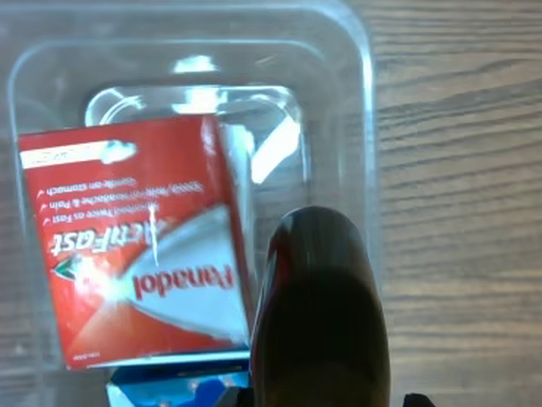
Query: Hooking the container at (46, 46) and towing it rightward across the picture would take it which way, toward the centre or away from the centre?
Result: Toward the centre.
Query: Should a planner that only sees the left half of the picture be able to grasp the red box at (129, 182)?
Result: Yes.
